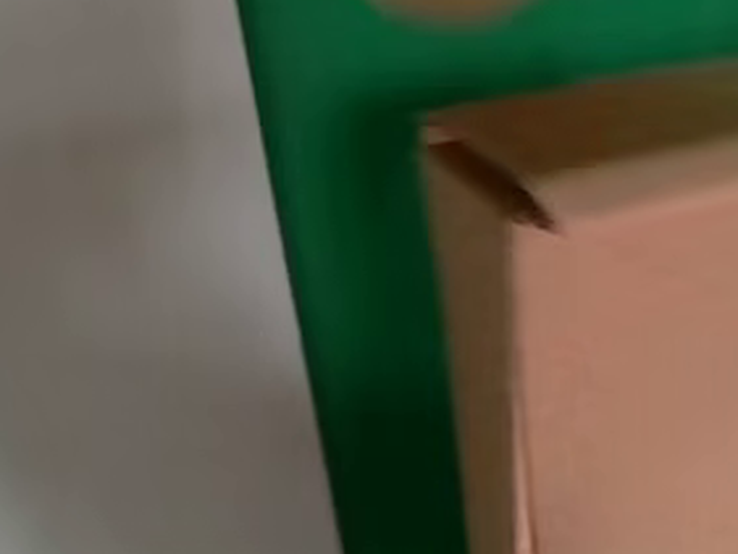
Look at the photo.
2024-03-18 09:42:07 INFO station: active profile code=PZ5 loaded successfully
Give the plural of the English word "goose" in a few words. The plural is "geese".
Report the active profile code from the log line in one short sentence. The active profile code is PZ5.
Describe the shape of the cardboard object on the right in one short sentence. It is boxy, with flat faces and straight edges.
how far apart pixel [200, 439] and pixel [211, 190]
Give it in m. 0.055 metres.
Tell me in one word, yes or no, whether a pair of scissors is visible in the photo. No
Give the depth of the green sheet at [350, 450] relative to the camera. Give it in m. 0.238 metres.
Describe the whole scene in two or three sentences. A brown cardboard box sits on the right, on top of a flat green surface. To the left is a plain grey area, and part of a rounded tan patch shows at the top edge. The picture is a blurry close-up.
